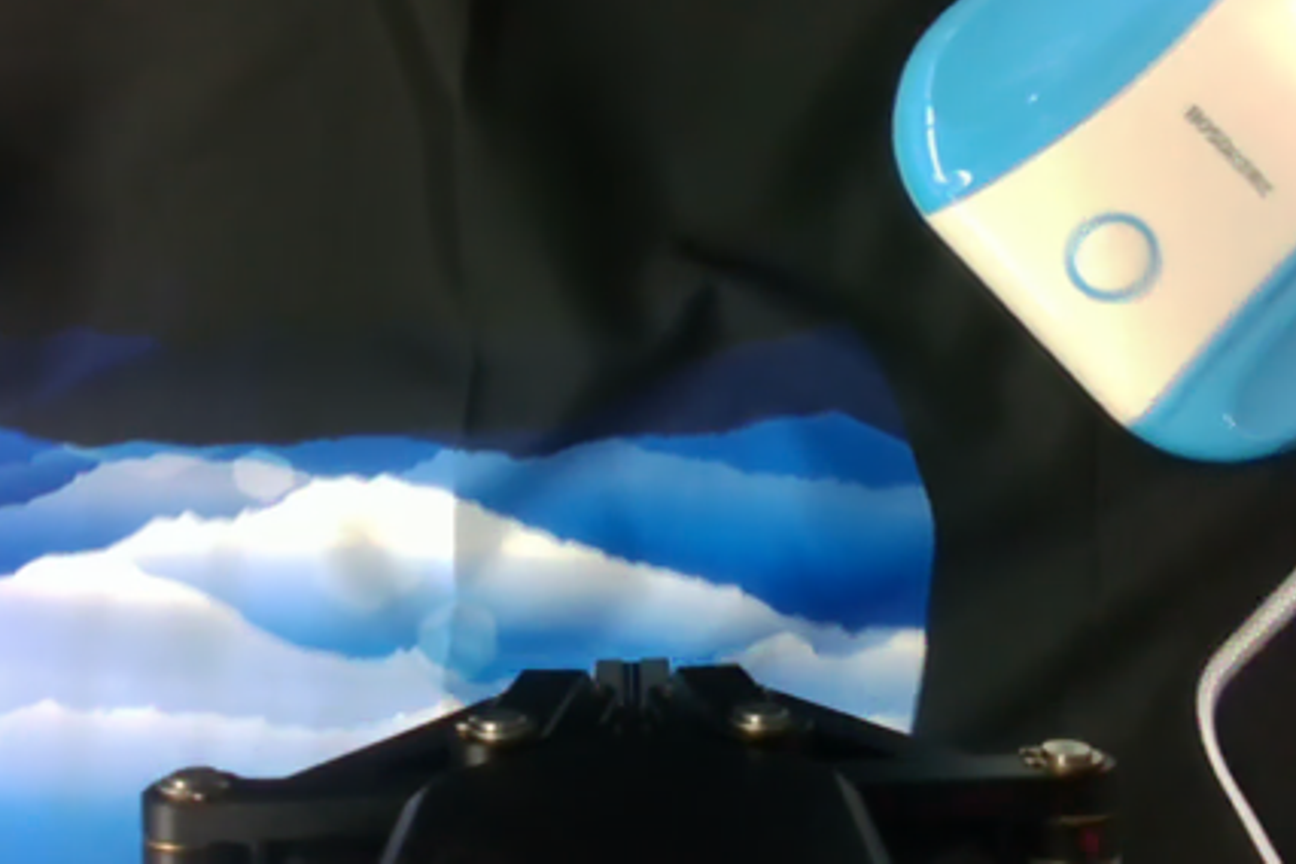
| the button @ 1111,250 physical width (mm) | 25 |
